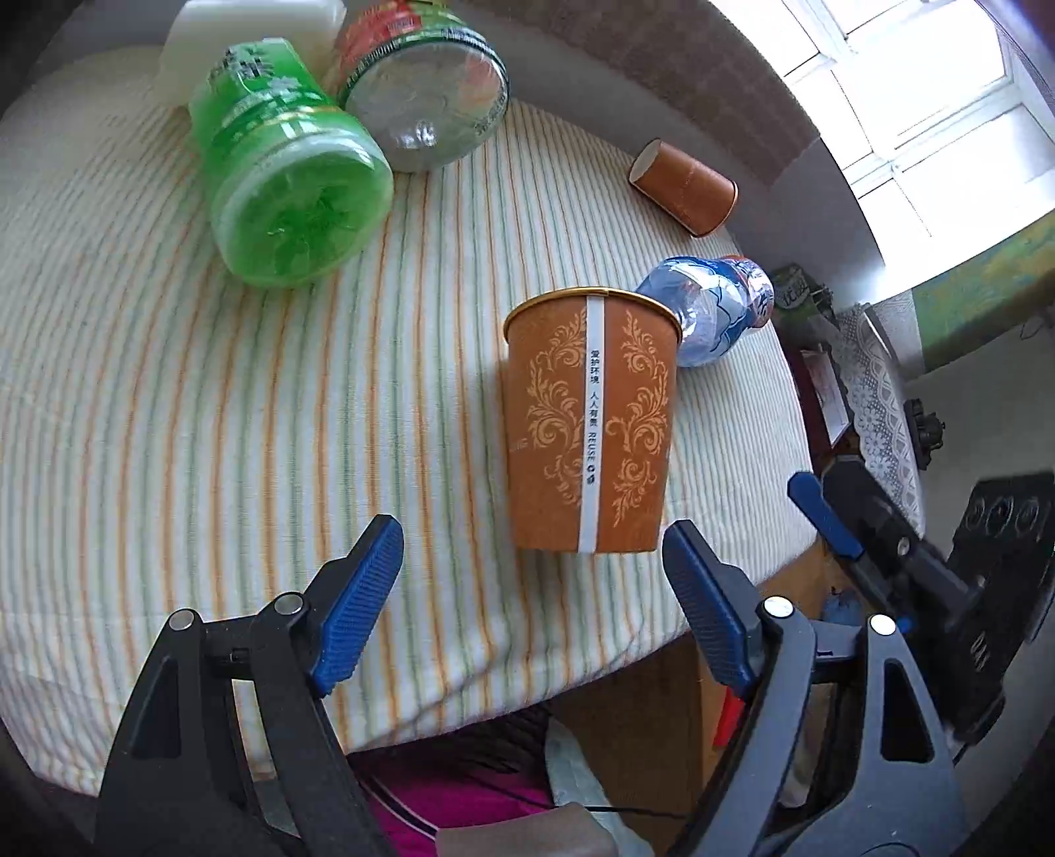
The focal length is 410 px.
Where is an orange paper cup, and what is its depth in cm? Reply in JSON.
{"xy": [591, 367], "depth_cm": 12.4}
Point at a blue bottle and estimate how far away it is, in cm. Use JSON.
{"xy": [716, 298], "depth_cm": 18.4}
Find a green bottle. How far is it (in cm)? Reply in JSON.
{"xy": [298, 182], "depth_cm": 8.7}
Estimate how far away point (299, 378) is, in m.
0.13
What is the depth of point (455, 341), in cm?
16.7
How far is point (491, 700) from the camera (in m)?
0.13
